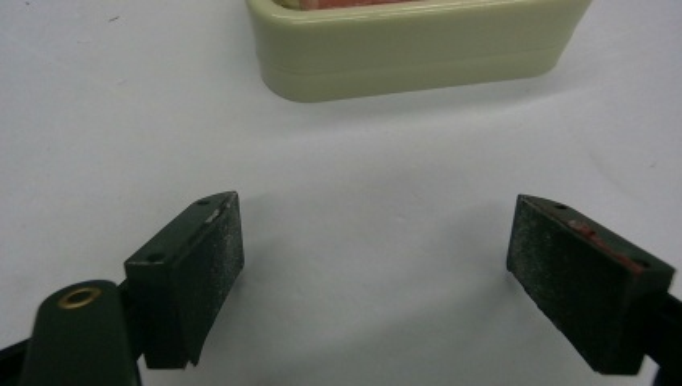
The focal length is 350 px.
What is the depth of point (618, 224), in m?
0.11
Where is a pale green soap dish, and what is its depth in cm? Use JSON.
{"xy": [359, 52], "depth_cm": 11.3}
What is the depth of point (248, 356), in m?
0.09
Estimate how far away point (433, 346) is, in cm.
9.4
